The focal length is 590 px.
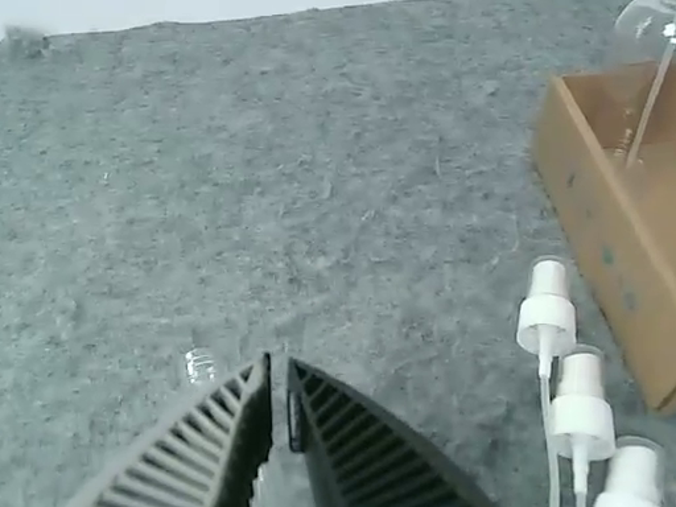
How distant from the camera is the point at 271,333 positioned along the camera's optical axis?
287mm

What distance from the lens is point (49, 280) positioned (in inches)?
12.70

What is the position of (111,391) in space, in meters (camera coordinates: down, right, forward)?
(0.064, -0.105, 0.274)

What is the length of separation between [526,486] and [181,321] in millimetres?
174

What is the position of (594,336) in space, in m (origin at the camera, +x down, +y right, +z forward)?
(0.039, 0.122, 0.283)

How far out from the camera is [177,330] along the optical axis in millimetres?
291

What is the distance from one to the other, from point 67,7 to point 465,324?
44.8 centimetres

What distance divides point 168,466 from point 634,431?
0.221 meters

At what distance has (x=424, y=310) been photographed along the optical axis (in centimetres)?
29.4

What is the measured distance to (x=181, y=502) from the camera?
3.34 inches

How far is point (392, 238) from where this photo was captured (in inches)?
12.69

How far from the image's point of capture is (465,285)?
0.302 meters

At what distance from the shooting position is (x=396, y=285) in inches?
11.91

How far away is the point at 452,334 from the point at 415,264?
44 mm

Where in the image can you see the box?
(652, 256)
